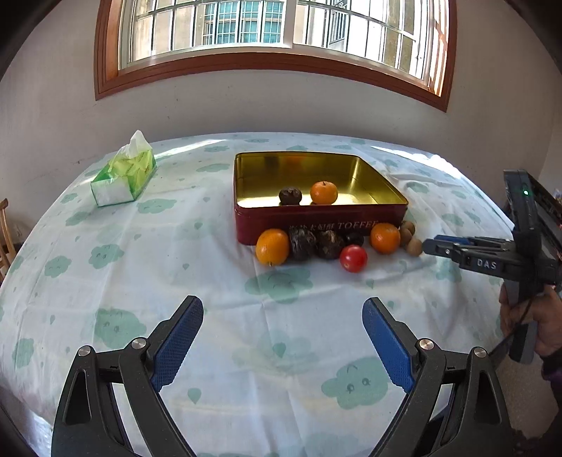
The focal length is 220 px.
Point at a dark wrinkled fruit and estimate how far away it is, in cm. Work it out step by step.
Position in the image: (290, 195)
Edge pixels: (278, 196), (301, 196)
Size in pixels = 301 - 278 = 23 px
Actual size ≈ 3.4 cm
Depth = focal length * actual size / size in pixels = 220 * 3.4 / 23 = 32.5 cm
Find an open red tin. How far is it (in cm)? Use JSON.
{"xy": [316, 224], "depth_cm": 25.2}
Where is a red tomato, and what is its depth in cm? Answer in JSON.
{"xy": [353, 258], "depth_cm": 21.9}
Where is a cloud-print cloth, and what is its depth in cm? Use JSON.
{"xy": [175, 267], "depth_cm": 21.7}
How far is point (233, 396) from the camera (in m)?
0.128
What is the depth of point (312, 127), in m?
0.735
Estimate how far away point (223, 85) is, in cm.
58.8
